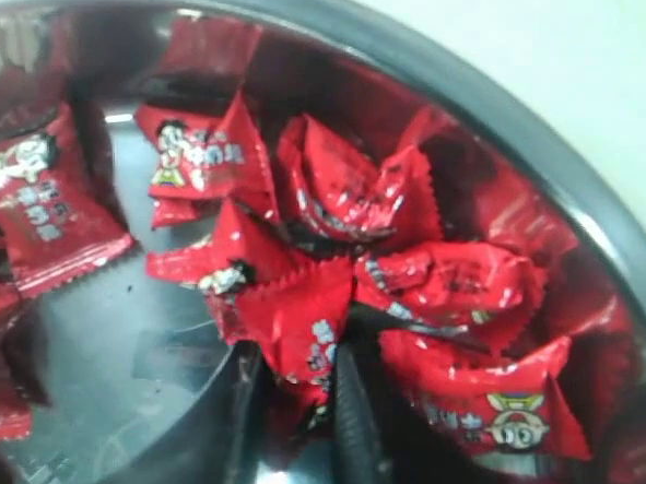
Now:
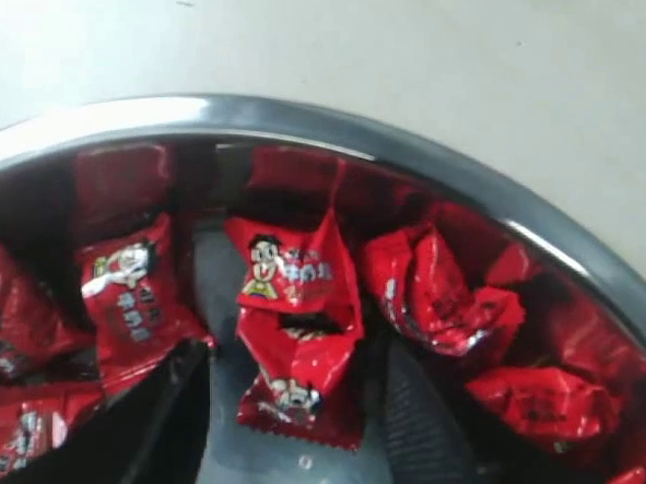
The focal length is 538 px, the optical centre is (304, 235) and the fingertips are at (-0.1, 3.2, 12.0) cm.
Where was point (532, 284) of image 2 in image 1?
[447, 149]
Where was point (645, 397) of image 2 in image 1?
[571, 272]
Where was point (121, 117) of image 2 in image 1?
out of view
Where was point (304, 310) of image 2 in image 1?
[212, 194]
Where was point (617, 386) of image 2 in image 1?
[542, 258]
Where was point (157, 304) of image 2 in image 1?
[62, 198]
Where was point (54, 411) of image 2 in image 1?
out of view
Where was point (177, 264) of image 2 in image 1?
[90, 163]
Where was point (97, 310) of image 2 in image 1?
out of view
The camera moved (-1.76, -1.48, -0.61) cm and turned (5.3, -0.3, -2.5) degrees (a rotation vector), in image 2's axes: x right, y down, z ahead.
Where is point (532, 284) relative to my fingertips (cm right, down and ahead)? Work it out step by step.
Match in image 1: (447, 149)
Lens distortion: small
Without the rotation = (447, 149) rotated by (-5.3, 0.3, 2.5) degrees = (451, 206)
Parallax in x = 451 - 532 = -81 px
Pixels from centre = 451 - 304 = 147 px
Depth = (focal length * move right - pixels from centre * move ahead) / parallax = (538 * (-1.76) - 147 * (-0.61)) / (-81) = (-946.88 - (-89.67)) / (-81) = -857.21 / (-81) = 10.6 cm
Right of the camera = (x - centre x) * depth / focal length = (532 - 304) * 10.6 / 538 = 4.5 cm
Down from the camera = (y - centre y) * depth / focal length = (284 - 235) * 10.6 / 538 = 1.0 cm
Offset = (right, down, depth) - fingertips = (4.5, 1.0, 10.6) - (-0.1, 3.2, 12.0) = (4.6, -2.2, -1.4) cm
Between the fingers? no
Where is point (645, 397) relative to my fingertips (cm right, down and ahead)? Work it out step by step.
Match in image 1: (571, 272)
Lens distortion: small
Without the rotation = (571, 272) rotated by (-5.3, 0.3, 2.5) degrees = (575, 335)
Parallax in x = 575 - 645 = -70 px
Pixels from centre = 575 - 304 = 271 px
Depth = (focal length * move right - pixels from centre * move ahead) / parallax = (538 * (-1.76) - 271 * (-0.61)) / (-70) = (-946.88 - (-165.31)) / (-70) = -781.57 / (-70) = 11.2 cm
Right of the camera = (x - centre x) * depth / focal length = (645 - 304) * 11.2 / 538 = 7.1 cm
Down from the camera = (y - centre y) * depth / focal length = (397 - 235) * 11.2 / 538 = 3.4 cm
Offset = (right, down, depth) - fingertips = (7.1, 3.4, 11.2) - (-0.1, 3.2, 12.0) = (7.2, 0.2, -0.8) cm
Between the fingers? no
